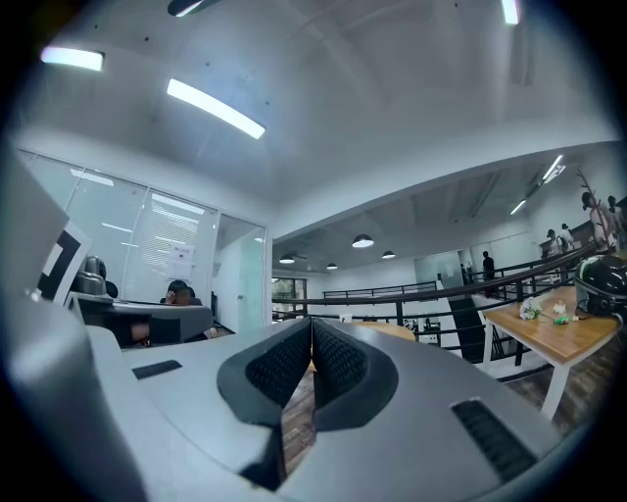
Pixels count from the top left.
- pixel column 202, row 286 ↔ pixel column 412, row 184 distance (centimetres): 289
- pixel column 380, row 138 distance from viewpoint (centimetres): 173
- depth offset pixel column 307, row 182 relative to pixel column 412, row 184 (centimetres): 116
